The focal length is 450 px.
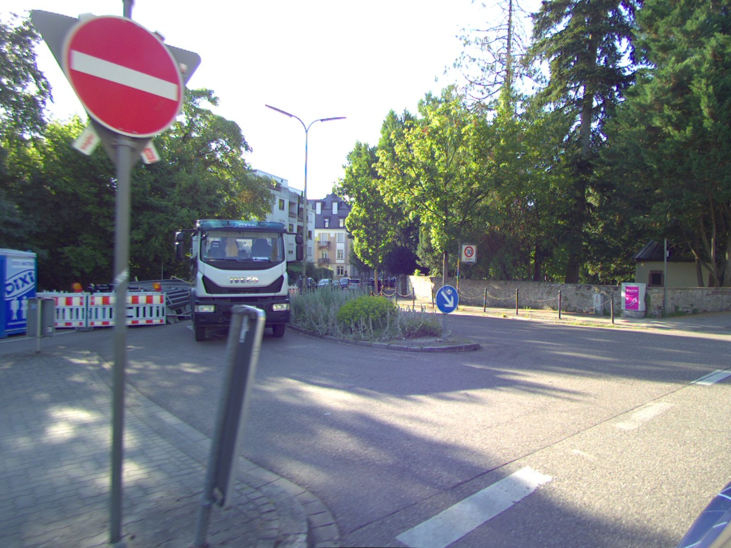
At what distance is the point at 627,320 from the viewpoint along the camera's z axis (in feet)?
51.4

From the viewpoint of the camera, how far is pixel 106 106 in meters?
2.26

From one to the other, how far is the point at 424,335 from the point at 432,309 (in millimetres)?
1171

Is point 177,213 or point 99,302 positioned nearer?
point 99,302

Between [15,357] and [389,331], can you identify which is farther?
[389,331]

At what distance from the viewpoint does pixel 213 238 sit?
12.0m

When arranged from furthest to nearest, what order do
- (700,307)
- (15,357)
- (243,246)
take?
(700,307) > (243,246) > (15,357)

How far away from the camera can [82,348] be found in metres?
9.32

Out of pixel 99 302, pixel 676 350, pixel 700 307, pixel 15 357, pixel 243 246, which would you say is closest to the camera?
pixel 15 357

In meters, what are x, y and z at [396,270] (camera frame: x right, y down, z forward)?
(3.14, -0.33, 45.92)

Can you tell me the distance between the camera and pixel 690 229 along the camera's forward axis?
2178 cm

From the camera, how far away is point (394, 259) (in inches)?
1678

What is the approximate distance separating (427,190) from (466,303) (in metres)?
6.71

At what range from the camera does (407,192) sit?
2431 cm

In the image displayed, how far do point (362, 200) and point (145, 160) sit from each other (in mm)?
14046

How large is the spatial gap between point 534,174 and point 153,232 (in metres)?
16.9

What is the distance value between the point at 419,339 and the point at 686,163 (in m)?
13.6

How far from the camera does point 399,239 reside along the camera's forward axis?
143ft

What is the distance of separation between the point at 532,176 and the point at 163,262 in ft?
68.6

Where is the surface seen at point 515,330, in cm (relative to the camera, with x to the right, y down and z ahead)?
(417, 152, 1256)

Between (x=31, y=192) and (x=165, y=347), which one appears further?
(x=31, y=192)

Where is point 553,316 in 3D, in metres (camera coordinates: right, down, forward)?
(7.14, 1.54, 17.14)

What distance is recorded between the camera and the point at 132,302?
554 inches
